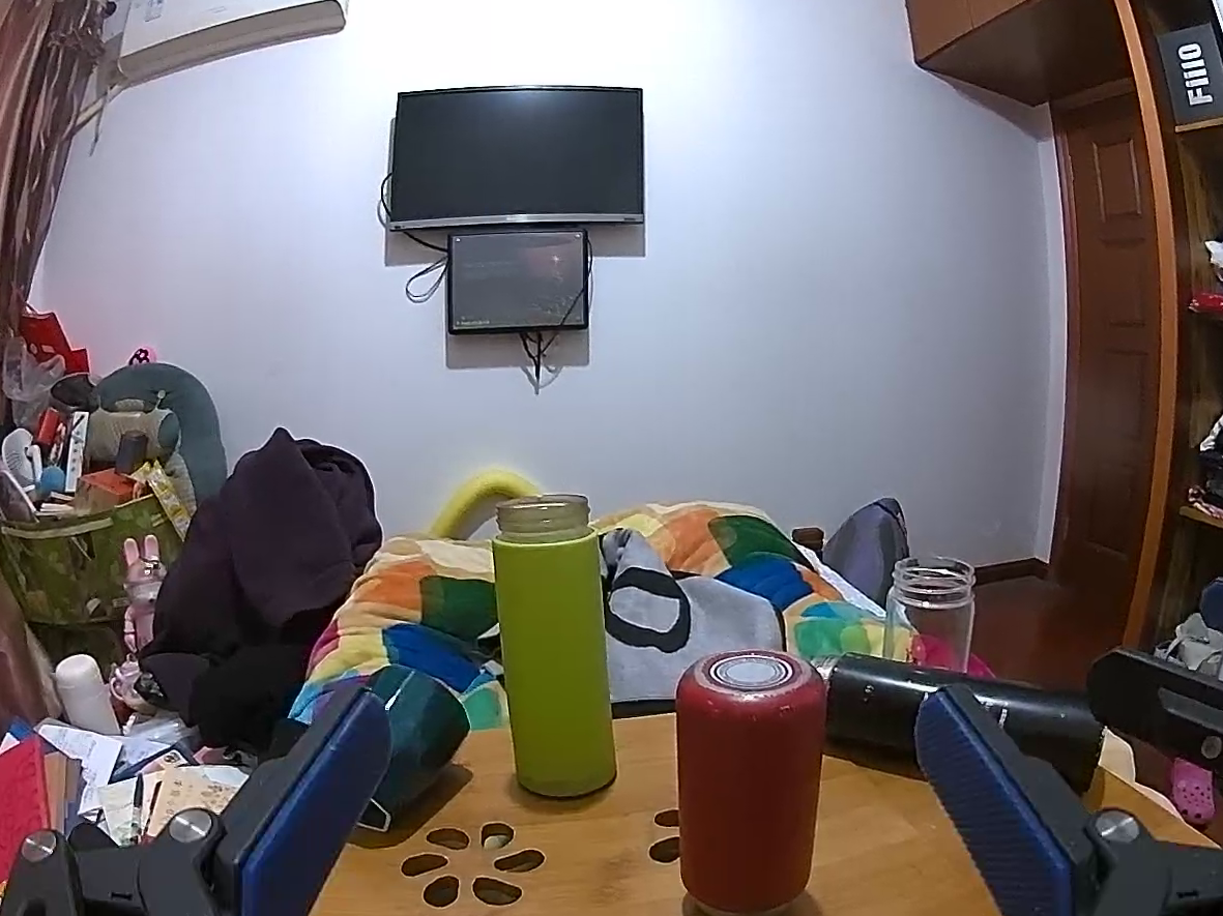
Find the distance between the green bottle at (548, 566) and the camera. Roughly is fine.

Close to 34 cm.

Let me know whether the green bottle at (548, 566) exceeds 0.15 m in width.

No.

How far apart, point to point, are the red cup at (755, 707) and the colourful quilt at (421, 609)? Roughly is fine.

Around 74 cm, point to point.

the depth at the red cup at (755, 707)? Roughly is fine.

About 22 cm from the camera.

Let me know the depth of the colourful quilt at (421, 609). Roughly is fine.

Maybe 86 cm.

